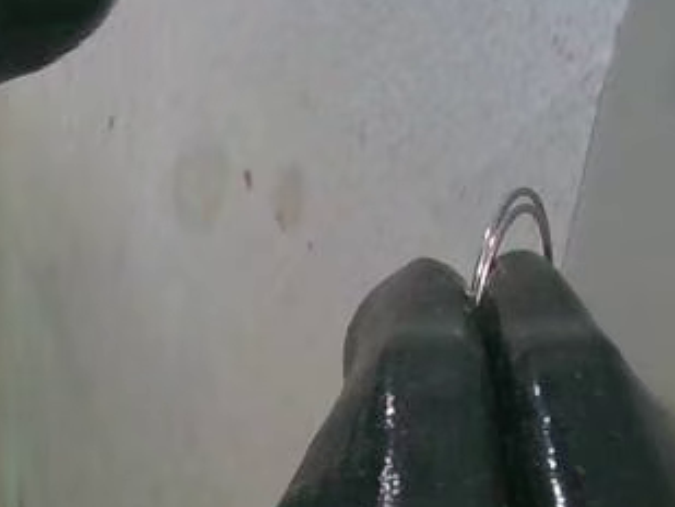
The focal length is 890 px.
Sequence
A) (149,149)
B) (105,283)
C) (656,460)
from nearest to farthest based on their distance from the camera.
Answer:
(656,460), (149,149), (105,283)

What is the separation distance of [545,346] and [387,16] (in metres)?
0.185

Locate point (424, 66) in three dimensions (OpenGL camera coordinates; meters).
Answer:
(0.023, 0.048, -0.225)

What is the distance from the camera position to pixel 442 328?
0.075 metres

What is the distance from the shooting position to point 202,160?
39.6cm

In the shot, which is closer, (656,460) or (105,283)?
(656,460)

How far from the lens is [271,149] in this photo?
32.3 cm

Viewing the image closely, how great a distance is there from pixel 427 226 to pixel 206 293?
18.9 cm

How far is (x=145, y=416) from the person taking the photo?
19.70 inches

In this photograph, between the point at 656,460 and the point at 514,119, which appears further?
the point at 514,119

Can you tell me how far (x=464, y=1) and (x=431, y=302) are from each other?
0.466ft

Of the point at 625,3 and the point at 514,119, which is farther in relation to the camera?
the point at 514,119

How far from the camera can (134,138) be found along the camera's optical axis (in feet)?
1.633

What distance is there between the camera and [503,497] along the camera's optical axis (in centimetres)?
6.3

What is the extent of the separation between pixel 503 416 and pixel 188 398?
370mm

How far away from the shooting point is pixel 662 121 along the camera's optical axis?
0.497 feet

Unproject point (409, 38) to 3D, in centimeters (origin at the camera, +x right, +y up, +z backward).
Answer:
(1.9, 5.7, -23.1)

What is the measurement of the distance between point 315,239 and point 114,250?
0.942 ft

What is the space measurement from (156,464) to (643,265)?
1.227ft

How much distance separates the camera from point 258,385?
0.344 m

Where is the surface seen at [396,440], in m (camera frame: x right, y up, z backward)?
(0.004, -0.013, -0.064)

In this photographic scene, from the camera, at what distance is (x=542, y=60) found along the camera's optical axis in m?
0.182

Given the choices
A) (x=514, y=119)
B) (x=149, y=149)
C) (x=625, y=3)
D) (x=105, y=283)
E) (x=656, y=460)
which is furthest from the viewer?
(x=105, y=283)
